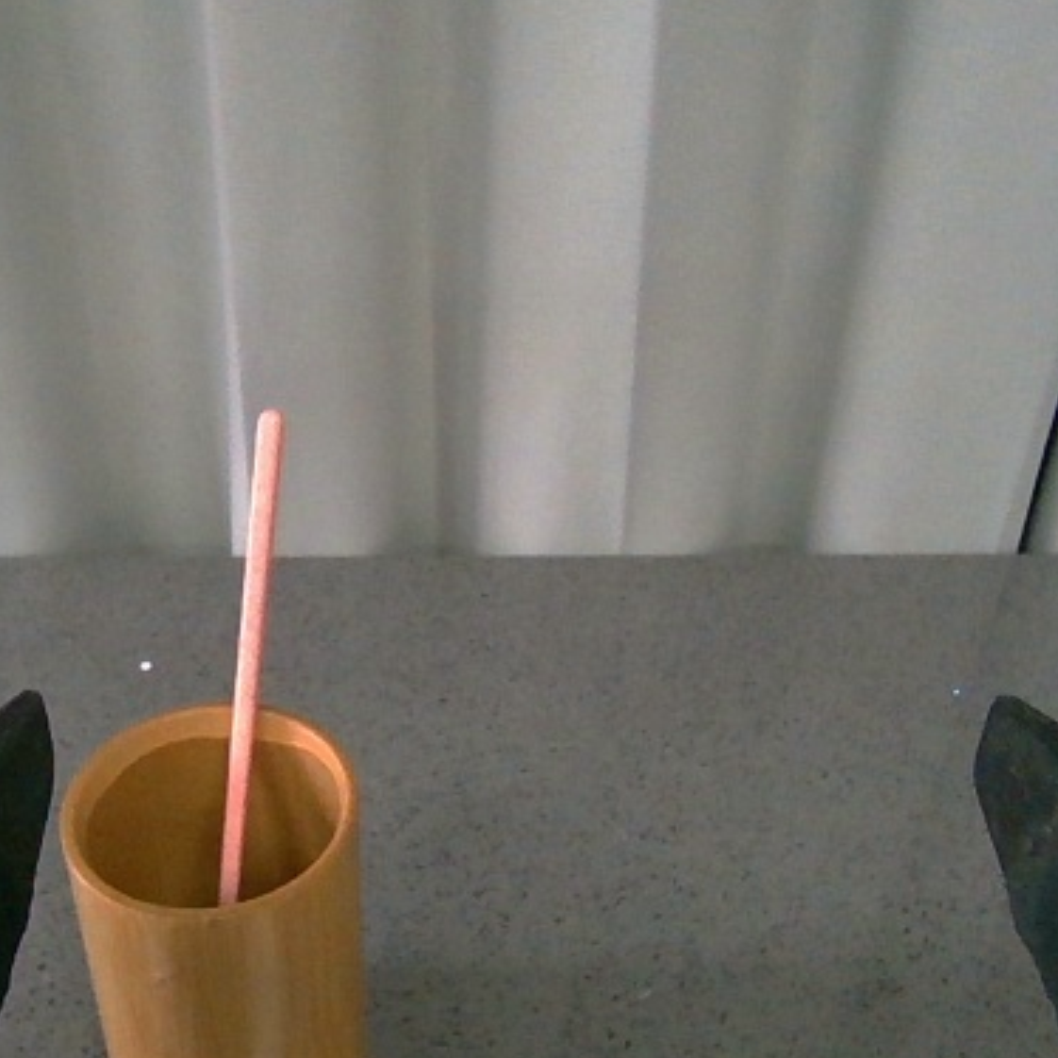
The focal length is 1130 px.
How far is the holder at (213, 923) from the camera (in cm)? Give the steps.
Physical span ≈ 7.3 cm
Edges: (80, 927), (357, 918)
Span in pixels = √((357 - 80)² + (927 - 918)²) = 277 px
Distance from the camera = focal length × physical span / span in pixels = 1130 × 7.3 / 277 = 29.8 cm
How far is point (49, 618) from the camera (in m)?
0.60
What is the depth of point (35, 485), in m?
0.64
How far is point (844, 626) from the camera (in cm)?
58.1
